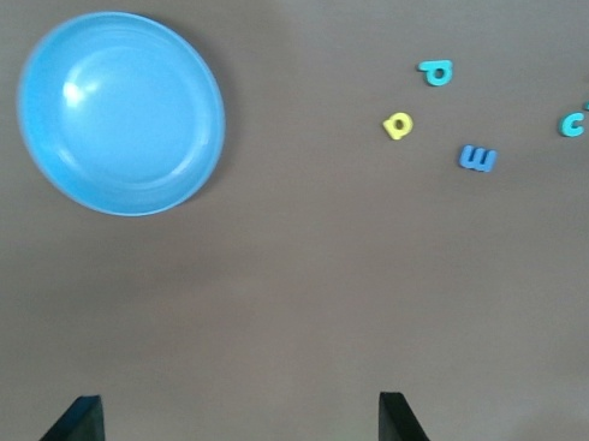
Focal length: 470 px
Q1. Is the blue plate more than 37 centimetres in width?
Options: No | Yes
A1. No

